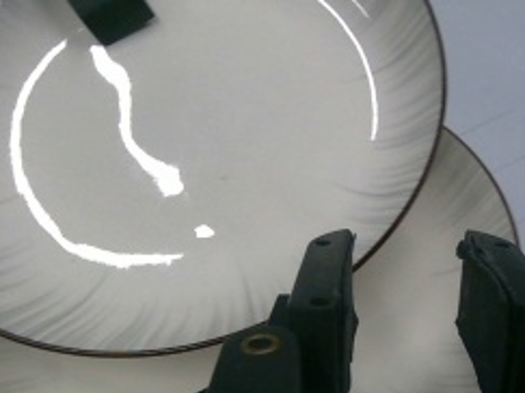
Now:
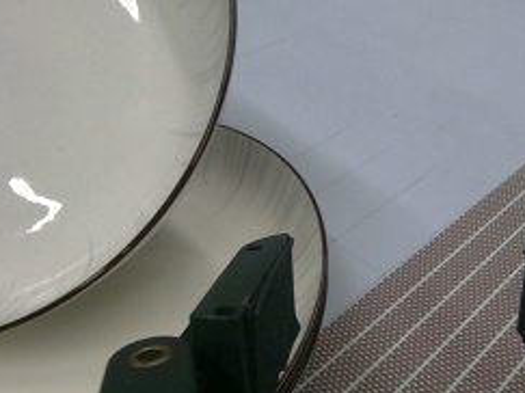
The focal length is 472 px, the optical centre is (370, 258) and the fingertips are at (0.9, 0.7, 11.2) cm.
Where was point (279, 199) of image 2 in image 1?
[455, 194]
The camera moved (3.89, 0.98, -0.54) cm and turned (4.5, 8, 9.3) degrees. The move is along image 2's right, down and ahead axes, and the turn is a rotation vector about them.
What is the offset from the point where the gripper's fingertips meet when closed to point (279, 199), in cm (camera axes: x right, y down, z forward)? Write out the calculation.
Same point in image 1: (455, 194)
Lens distortion: small
Without the rotation = (455, 194) rotated by (-4.5, -8, -9.3) degrees = (380, 225)
Disparity in x = 380 − 279 = 101 px
Pixels from centre = 380 − 370 = 10 px
Depth = (focal length × move right − pixels from centre × move ahead) / disparity = (472 × 3.89 − 10 × (-0.54)) / 101 = (1836.08 − (-5.4)) / 101 = 1841.48 / 101 = 18.2 cm
Right of the camera = (x − centre x) × depth / focal length = (279 − 370) × 18.2 / 472 = -3.5 cm
Down from the camera = (y − centre y) × depth / focal length = (199 − 258) × 18.2 / 472 = -2.3 cm
From the fingertips = (right, down, depth) − fingertips = (-3.5, -2.3, 18.2) − (0.9, 0.7, 11.2) = (-4.4, -3.0, 7.0) cm
Is that point where the fingertips would close? no
